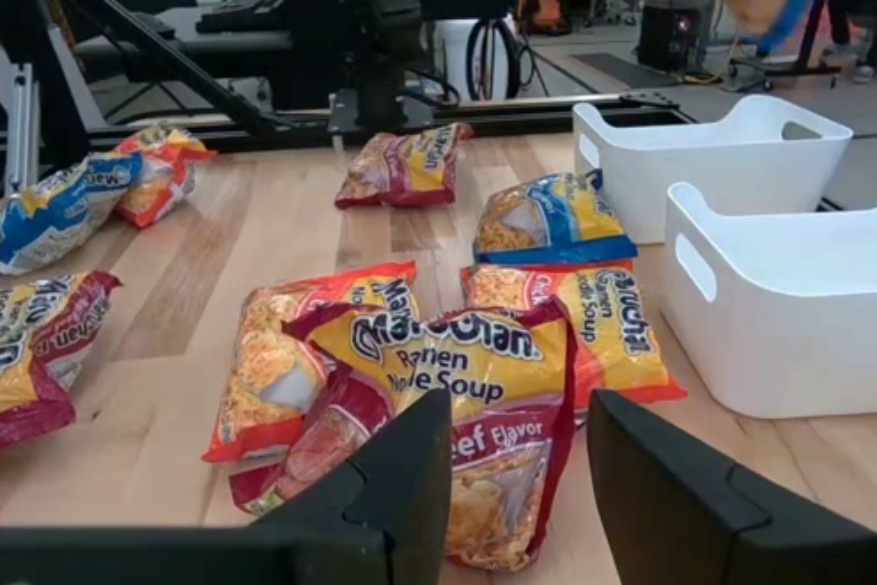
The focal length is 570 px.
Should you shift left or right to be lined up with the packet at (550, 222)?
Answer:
Relative to my fingers, the packet at (550, 222) is on my right.
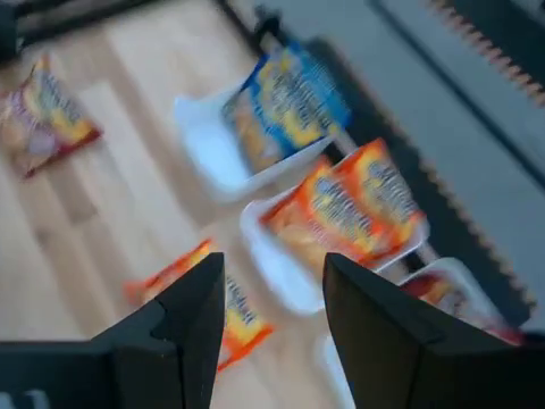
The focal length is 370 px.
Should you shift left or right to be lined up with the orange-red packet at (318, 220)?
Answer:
Relative to my fingers, the orange-red packet at (318, 220) is on my right.
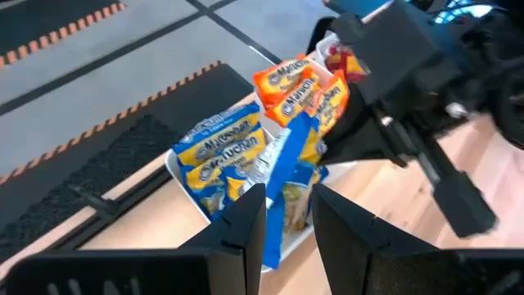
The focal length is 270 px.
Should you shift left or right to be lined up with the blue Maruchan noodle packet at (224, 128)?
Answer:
Relative to my fingers, the blue Maruchan noodle packet at (224, 128) is on my left.
